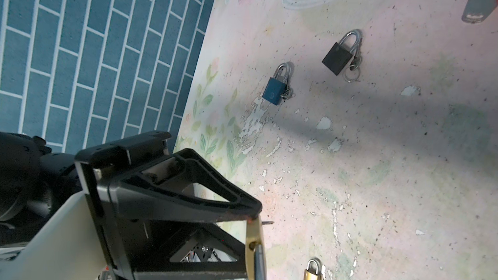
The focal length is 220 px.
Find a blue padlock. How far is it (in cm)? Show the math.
Pixel: (278, 91)
Endpoints: (273, 103), (289, 67)
Span in the image = sqrt((289 - 273)^2 + (103 - 67)^2) = 39 px
Physical span ≈ 6.1 cm
Depth = focal length * physical span / span in the image = 220 * 6.1 / 39 = 34.4 cm
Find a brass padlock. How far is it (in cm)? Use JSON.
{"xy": [311, 275], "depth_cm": 28.5}
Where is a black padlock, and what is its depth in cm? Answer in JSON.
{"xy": [339, 55], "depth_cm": 29.0}
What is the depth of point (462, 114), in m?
0.203
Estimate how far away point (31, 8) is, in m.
0.464
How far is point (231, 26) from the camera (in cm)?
52.2
